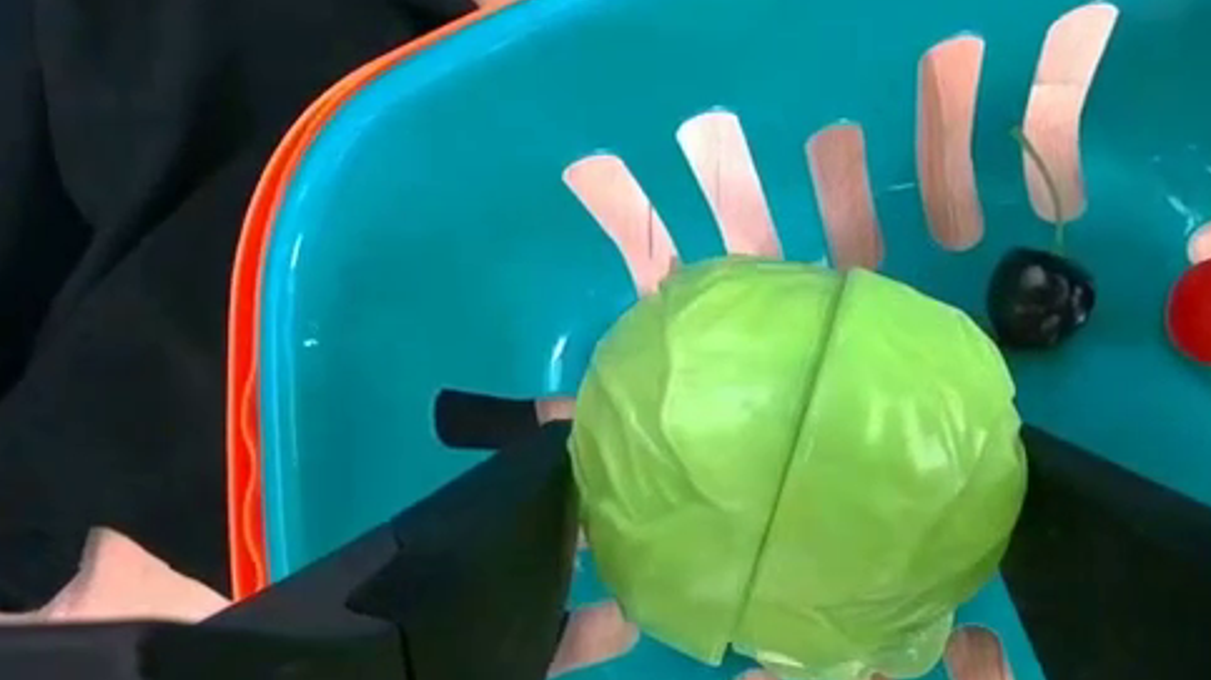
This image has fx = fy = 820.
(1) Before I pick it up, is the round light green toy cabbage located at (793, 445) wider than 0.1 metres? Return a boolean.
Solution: False
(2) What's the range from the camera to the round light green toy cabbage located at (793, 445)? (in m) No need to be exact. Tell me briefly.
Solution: 0.08 metres, roughly.
